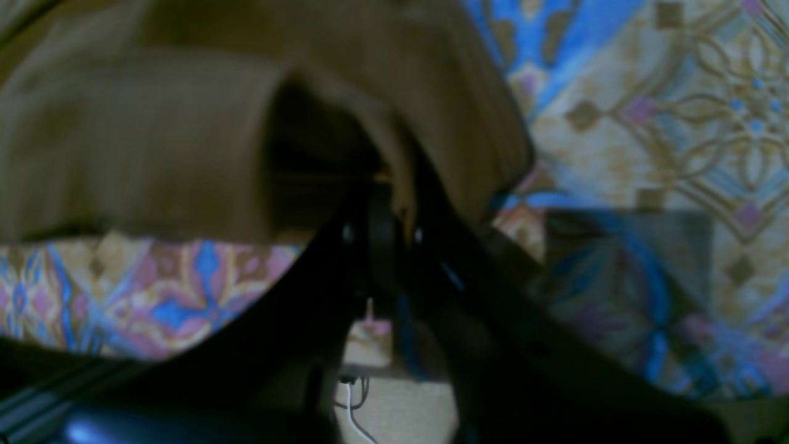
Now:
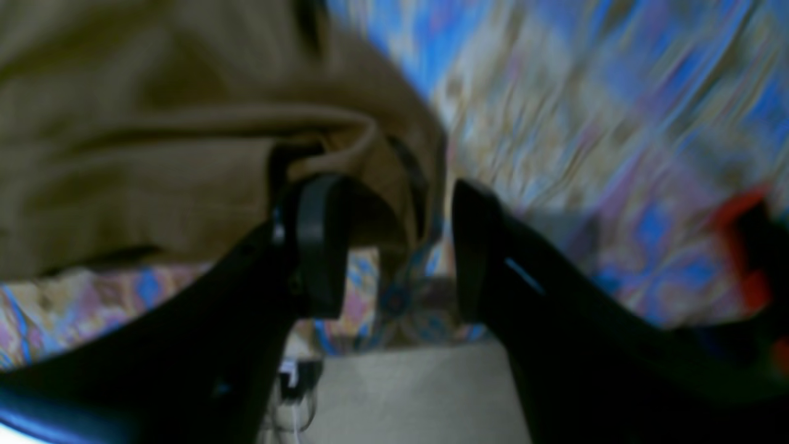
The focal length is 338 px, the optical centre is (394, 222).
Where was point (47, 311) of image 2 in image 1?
[98, 276]
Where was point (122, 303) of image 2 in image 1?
[179, 276]
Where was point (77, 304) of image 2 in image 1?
[132, 272]
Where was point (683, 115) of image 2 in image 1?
out of view
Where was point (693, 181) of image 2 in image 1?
out of view
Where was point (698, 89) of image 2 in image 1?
out of view
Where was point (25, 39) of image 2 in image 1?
out of view
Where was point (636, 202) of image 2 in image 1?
out of view
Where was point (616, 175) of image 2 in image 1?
out of view
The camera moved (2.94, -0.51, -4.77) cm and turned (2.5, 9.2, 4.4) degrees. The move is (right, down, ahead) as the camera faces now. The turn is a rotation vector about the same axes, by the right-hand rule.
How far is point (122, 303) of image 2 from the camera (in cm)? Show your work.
In image 1: (179, 276)
Lens distortion: small
With the camera's turn undone = (179, 276) rotated by (-2.5, -9.2, -4.4) degrees = (97, 320)
Disparity in x = 97 − 122 = -25 px
Pixels from centre = 97 − 394 = -297 px
Depth = (focal length × move right − pixels from centre × move ahead) ÷ disparity = (338 × 2.94 − (-297) × (-4.77)) ÷ (-25) = (993.72 − 1416.69) ÷ (-25) = -422.97 ÷ (-25) = 16.9 cm
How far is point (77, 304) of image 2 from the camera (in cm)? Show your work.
In image 1: (132, 272)
Lens distortion: small
With the camera's turn undone = (132, 272) rotated by (-2.5, -9.2, -4.4) degrees = (35, 322)
Disparity in x = 35 − 77 = -42 px
Pixels from centre = 35 − 394 = -359 px
Depth = (focal length × move right − pixels from centre × move ahead) ÷ disparity = (338 × 2.94 − (-359) × (-4.77)) ÷ (-42) = (993.72 − 1712.43) ÷ (-42) = -718.71 ÷ (-42) = 17.1 cm
